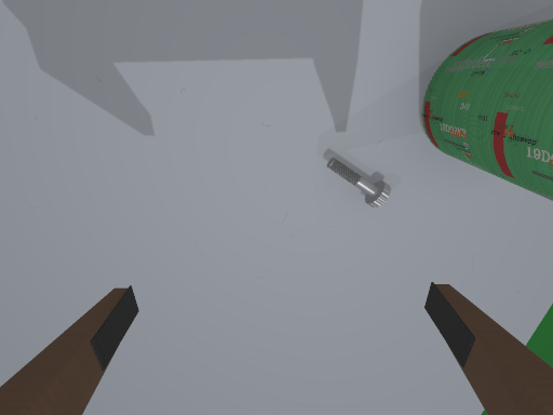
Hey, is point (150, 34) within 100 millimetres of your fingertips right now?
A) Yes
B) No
B

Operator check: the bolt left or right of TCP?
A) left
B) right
B

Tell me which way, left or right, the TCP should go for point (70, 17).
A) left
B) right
A

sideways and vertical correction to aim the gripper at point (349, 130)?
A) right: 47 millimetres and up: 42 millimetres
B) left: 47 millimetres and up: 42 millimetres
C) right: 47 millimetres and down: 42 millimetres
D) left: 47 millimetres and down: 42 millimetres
A

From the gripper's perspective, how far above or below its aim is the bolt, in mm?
Up: 3 millimetres.

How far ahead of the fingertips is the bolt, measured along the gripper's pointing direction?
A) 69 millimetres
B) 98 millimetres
B

